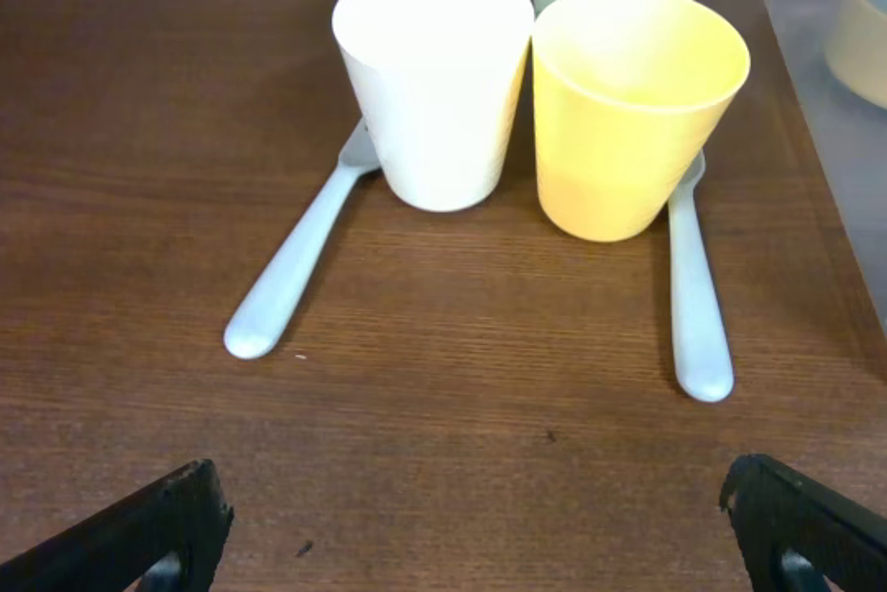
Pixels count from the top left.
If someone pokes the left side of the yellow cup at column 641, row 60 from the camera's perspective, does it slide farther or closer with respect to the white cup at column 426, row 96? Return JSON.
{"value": "farther"}
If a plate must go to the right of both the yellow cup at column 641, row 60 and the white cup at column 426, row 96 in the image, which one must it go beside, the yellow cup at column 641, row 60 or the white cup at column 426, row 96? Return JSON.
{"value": "the yellow cup"}
